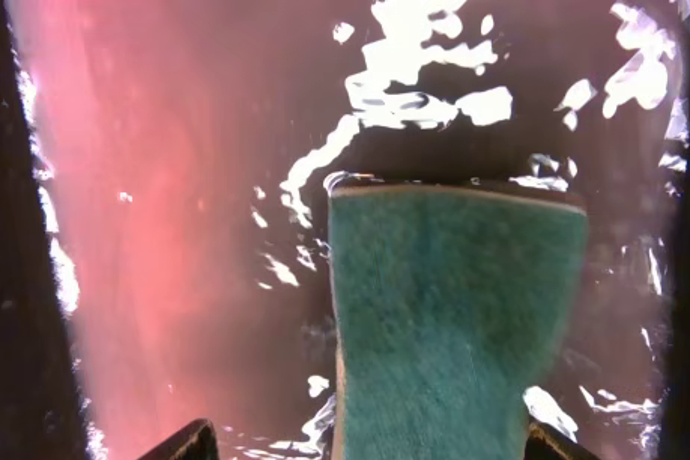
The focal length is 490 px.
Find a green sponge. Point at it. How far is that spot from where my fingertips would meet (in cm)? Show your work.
Where the fingertips would meet: pixel (367, 447), depth: about 9.5 cm
Green sponge: pixel (457, 256), depth: about 11.4 cm
Ahead = object depth - fingertip depth = 11.4 - 9.5 = 1.9 cm
Right of the fingertips: about 2.1 cm
Down from the fingertips: about -3.8 cm
Total distance = sqrt(ahead^2 + right^2 + down^2) = sqrt(1.9^2 + 2.1^2 + (-3.8)^2) = 4.7 cm
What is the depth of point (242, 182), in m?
0.132
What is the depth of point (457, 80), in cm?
12.1
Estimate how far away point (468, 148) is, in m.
0.124
